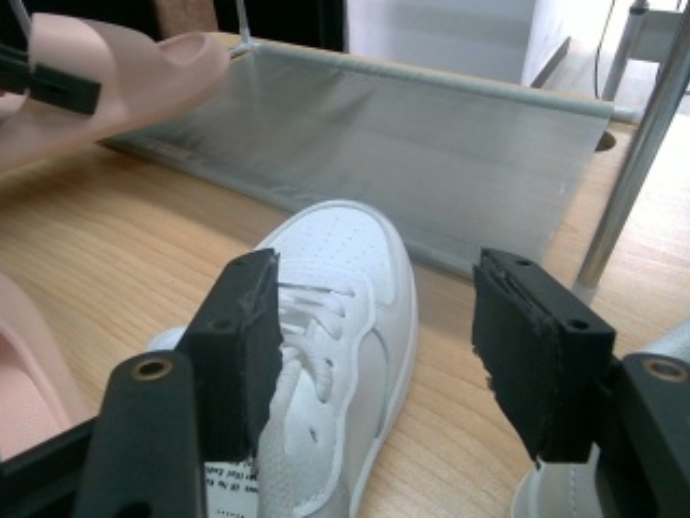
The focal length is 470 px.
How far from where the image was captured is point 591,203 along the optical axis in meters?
0.334

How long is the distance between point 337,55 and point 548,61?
1.690 m

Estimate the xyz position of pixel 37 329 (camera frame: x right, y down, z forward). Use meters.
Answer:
(-0.177, 0.040, 0.266)

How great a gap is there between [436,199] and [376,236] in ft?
0.417

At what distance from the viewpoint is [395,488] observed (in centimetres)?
20.0

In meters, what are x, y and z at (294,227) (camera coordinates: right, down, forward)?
(-0.026, -0.016, 0.244)

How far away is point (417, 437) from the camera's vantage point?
216 millimetres

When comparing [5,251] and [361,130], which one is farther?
[361,130]

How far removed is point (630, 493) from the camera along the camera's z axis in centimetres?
6.5

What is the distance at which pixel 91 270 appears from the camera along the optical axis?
0.310 meters

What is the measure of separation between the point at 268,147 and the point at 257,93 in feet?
0.387

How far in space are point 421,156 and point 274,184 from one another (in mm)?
123

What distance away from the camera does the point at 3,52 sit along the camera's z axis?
287 millimetres

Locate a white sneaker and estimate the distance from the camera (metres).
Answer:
[339, 314], 0.172 metres

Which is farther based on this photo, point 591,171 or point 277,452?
point 591,171

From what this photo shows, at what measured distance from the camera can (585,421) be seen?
0.248 ft

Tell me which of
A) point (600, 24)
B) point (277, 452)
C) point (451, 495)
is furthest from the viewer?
point (600, 24)

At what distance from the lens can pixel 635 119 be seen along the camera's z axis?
415 mm
